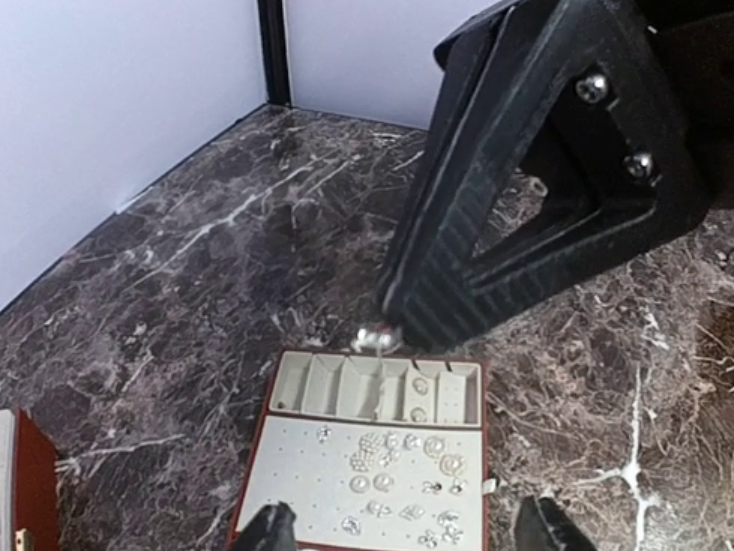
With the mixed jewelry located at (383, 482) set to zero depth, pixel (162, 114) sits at 33.5 cm.
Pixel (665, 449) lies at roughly 32.3 cm from the camera.
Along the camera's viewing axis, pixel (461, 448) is 31.9 cm out.
